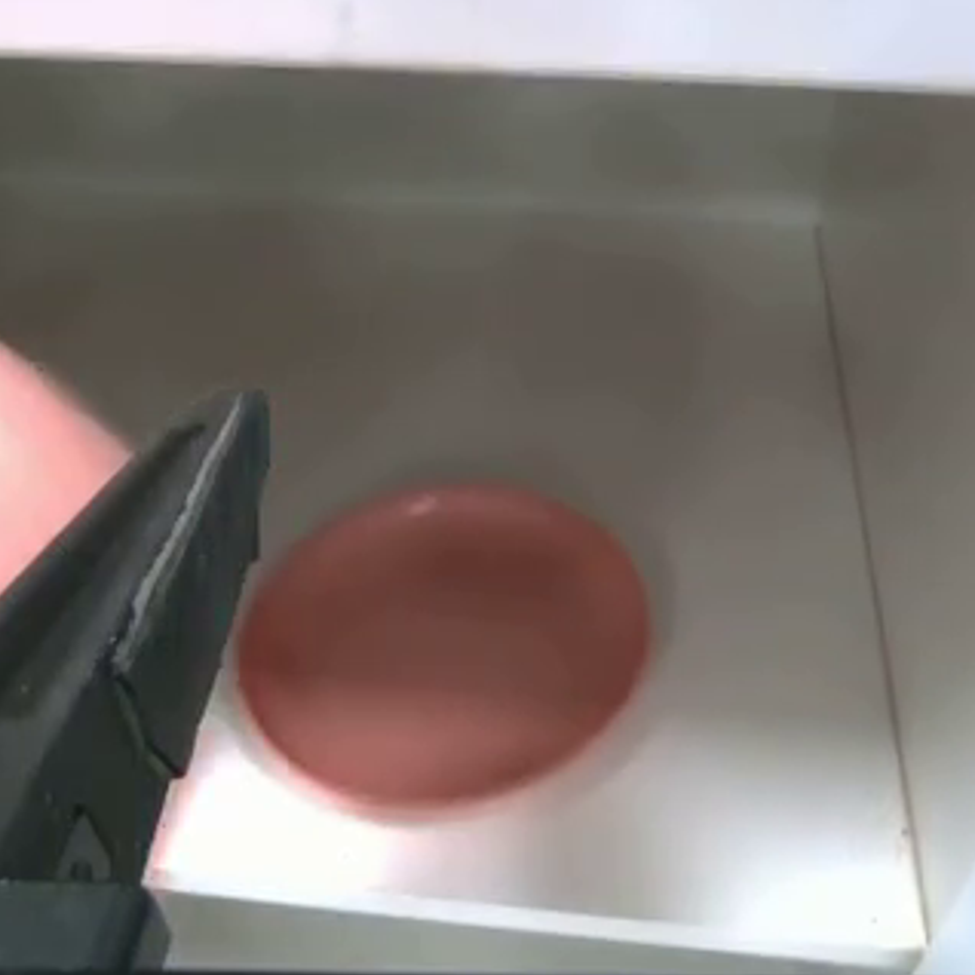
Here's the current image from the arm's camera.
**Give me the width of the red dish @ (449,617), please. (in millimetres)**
The red dish @ (449,617): about 165 mm.

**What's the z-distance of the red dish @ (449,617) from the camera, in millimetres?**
The camera is 427 mm from the red dish @ (449,617).

